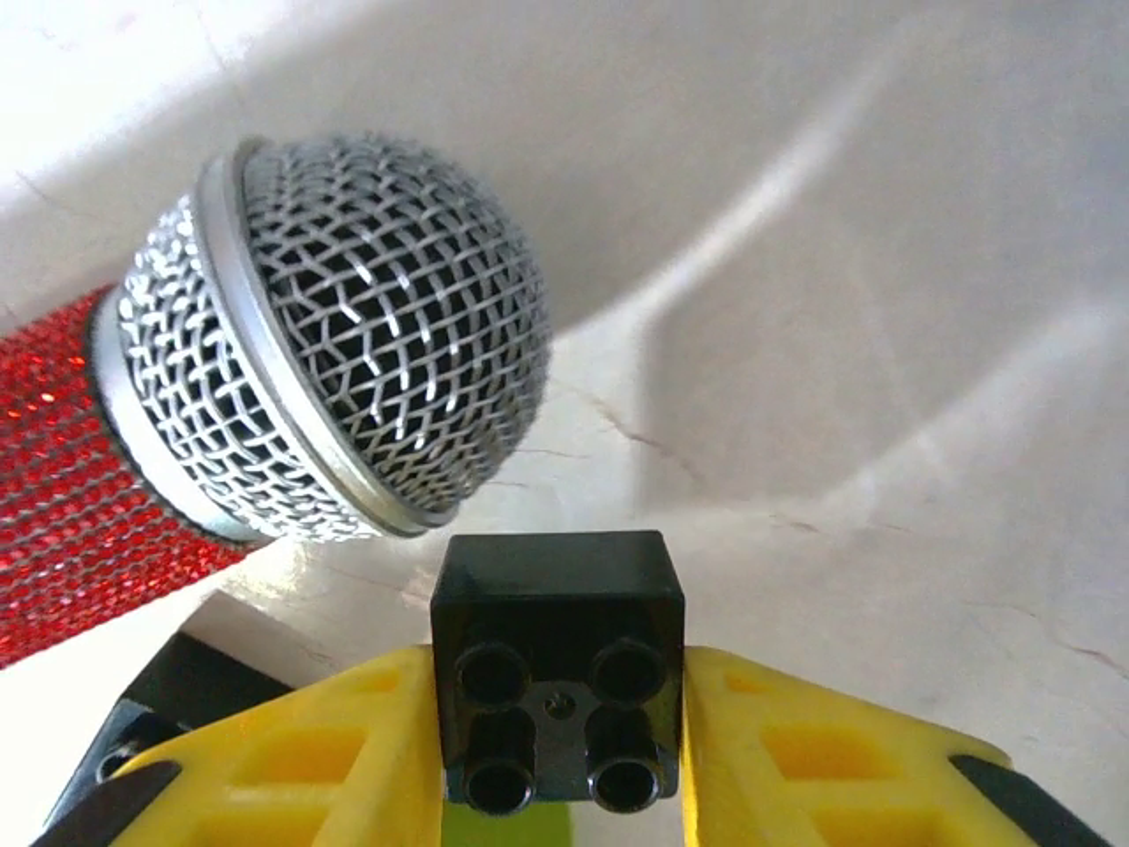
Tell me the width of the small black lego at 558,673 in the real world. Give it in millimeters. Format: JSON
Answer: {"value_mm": 29}
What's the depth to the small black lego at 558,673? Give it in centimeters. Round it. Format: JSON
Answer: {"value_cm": 8}
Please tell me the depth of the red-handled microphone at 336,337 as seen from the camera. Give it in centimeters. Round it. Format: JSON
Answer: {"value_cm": 7}
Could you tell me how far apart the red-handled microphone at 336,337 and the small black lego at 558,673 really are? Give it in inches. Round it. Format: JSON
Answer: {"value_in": 2}
